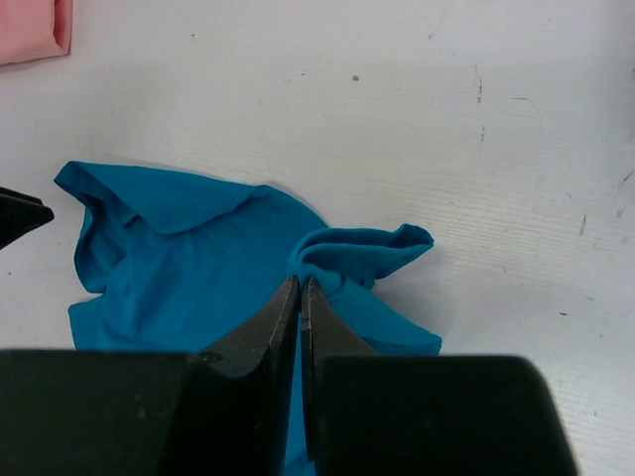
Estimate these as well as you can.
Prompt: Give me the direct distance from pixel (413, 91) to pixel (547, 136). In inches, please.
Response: 4.6 inches

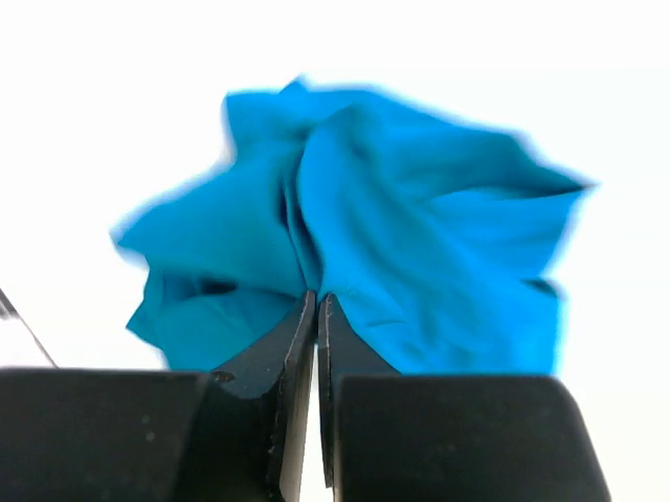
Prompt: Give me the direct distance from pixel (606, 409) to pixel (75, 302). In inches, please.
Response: 16.4 inches

